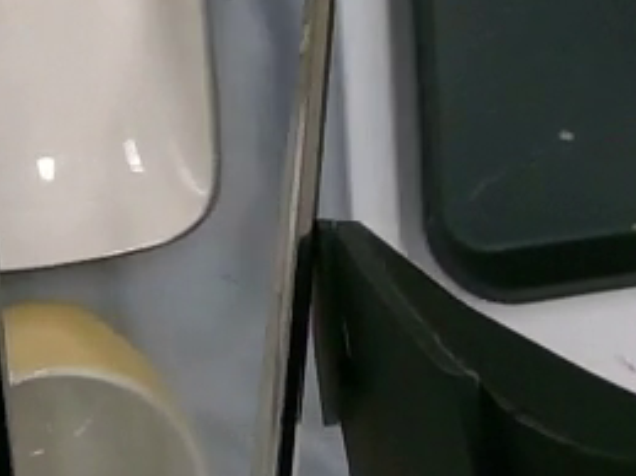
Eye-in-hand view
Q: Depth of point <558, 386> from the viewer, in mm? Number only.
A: 90
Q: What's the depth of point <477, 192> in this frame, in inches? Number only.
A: 15.2
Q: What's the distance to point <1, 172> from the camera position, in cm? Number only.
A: 30.5
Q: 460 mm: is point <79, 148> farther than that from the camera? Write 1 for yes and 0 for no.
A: 0
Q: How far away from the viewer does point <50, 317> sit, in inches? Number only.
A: 11.8
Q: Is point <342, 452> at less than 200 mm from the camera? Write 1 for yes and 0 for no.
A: 0
